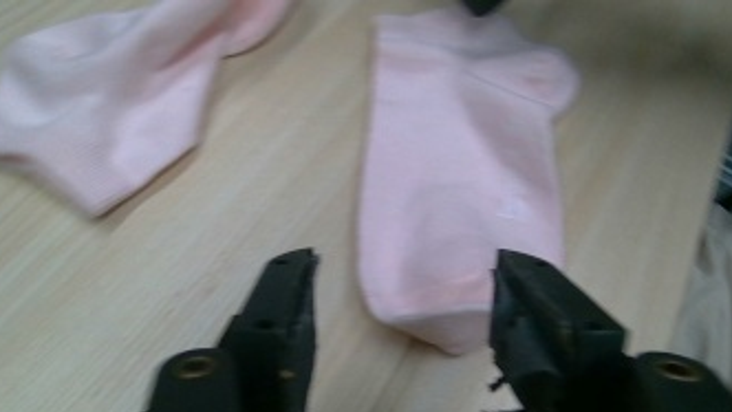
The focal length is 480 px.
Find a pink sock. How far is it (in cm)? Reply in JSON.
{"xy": [475, 87], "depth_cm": 22.2}
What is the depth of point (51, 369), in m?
0.145
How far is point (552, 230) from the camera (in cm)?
18.8
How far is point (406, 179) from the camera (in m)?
0.190
